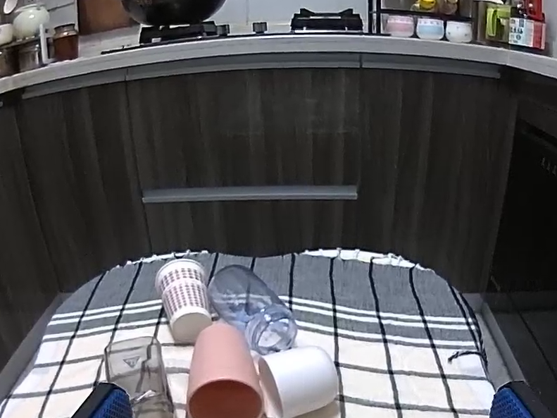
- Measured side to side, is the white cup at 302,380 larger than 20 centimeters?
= no
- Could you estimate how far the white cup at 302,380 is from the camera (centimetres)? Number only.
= 40.4
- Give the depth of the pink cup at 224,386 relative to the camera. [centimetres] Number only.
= 39.9
